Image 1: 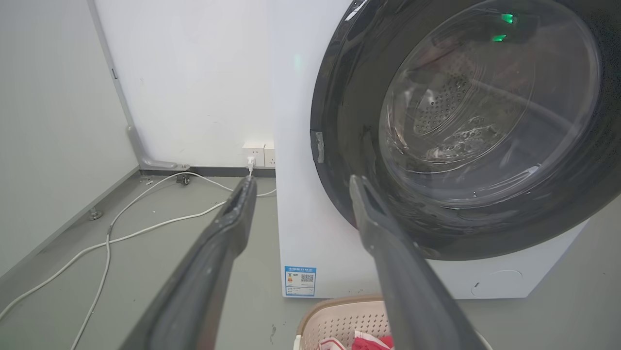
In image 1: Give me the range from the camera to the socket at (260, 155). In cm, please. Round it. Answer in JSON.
{"answer_cm": 108}
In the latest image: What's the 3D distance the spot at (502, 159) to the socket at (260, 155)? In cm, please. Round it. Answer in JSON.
{"answer_cm": 88}
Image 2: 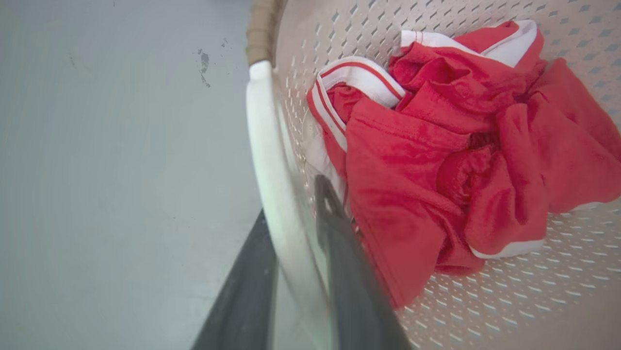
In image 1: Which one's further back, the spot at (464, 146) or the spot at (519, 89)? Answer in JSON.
{"answer": "spot at (464, 146)"}
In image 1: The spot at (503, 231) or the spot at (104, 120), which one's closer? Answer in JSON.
{"answer": "spot at (503, 231)"}
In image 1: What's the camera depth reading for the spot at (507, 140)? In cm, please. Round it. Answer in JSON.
{"answer_cm": 39}
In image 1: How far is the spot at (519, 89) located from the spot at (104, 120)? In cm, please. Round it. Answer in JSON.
{"answer_cm": 121}
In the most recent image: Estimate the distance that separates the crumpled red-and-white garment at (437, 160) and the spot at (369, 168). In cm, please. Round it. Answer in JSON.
{"answer_cm": 6}
